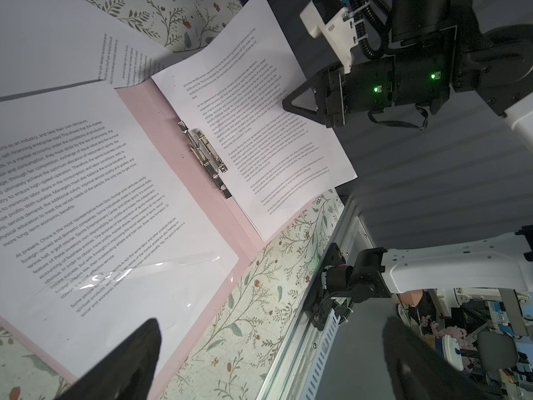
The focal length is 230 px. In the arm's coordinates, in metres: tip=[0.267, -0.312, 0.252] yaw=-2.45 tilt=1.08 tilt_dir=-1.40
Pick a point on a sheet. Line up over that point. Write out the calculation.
Sheet: at (225, 89)
Going straight down, the gripper lands at: (125, 315)
Offset right in the image ≈ 0.063 m
Offset up in the image ≈ 0.316 m
Image right, in the arm's axes = (cos(yaw), sin(yaw)) = (cos(-2.45), sin(-2.45)) = (-0.770, -0.638)
Image up, in the arm's axes = (-sin(yaw), cos(yaw)) = (0.638, -0.770)
Move = offset right * image right + offset up * image up = 0.063 * (-0.770, -0.638) + 0.316 * (0.638, -0.770) = (0.153, -0.284) m
New position = tip + move = (0.267, -0.312) + (0.153, -0.284) = (0.420, -0.596) m
Length of the move = sqrt(0.153^2 + (-0.284)^2) = 0.323 m
Already lined up (within 0.02 m)? 0.323 >= 0.02, so no
